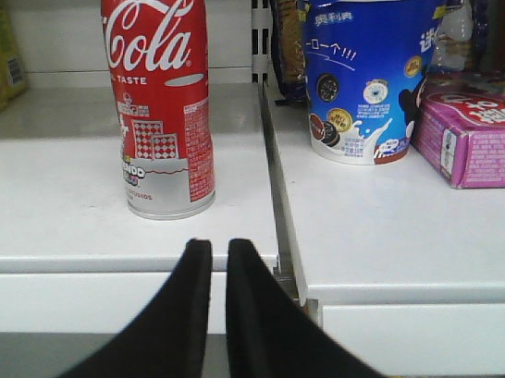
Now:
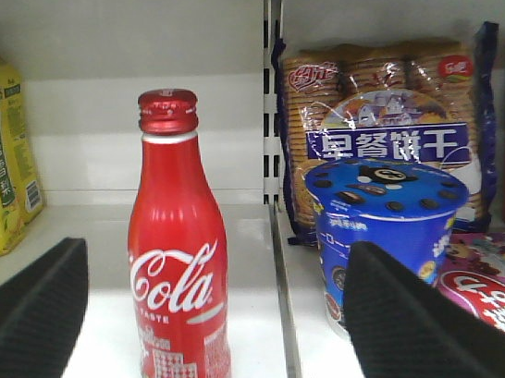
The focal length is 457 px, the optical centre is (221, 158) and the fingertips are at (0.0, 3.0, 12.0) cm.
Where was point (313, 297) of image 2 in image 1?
[298, 135]
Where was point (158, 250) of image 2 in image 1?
out of view
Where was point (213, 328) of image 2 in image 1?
[192, 99]
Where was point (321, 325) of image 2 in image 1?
[305, 151]
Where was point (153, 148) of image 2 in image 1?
out of view
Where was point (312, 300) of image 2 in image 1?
[297, 137]
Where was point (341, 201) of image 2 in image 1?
out of view
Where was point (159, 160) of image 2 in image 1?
out of view
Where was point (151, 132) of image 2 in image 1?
out of view
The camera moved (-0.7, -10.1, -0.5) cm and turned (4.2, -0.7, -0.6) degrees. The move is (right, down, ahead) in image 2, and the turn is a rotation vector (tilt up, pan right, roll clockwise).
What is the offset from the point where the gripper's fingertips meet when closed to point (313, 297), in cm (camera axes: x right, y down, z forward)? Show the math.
In image 1: (298, 135)
Lens distortion: small
Without the rotation = (298, 135) rotated by (-4.2, 0.7, 0.6) degrees = (304, 169)
Shift in y = 169 − 297 = -128 px
Pixels from centre = 169 − 158 = 11 px
Depth = (focal length × move down − pixels from centre × move ahead) ÷ shift = (457 × (-10.1) − 11 × (-0.5)) ÷ (-128) = (-4615.7 − (-5.5)) ÷ (-128) = -4610.2 ÷ (-128) = 36.0 cm
Right of the camera = (x − centre x) × depth ÷ focal length = (313 − 221) × 36.0 ÷ 457 = 7.2 cm
Down from the camera = (y − centre y) × depth ÷ focal length = (297 − 158) × 36.0 ÷ 457 = 10.9 cm
Offset = (right, down, depth) − fingertips = (7.2, 10.9, 36.0) − (0.0, 3.0, 12.0) = (7.2, 7.9, 24.0) cm
Between the fingers? no
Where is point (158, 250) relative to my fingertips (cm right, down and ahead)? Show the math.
In image 1: out of view, so can't triangulate
Depth ≈ 21.7 cm
Right of the camera = (x − centre x) × depth ÷ focal length = (158 − 221) × 21.7 ÷ 457 = -3.0 cm
Down from the camera = (y − centre y) × depth ÷ focal length = (250 − 158) × 21.7 ÷ 457 = 4.4 cm
Offset = (right, down, depth) − fingertips = (-3.0, 4.4, 21.7) − (0.0, 3.0, 12.0) = (-3.0, 1.4, 9.7) cm
Between the fingers? no
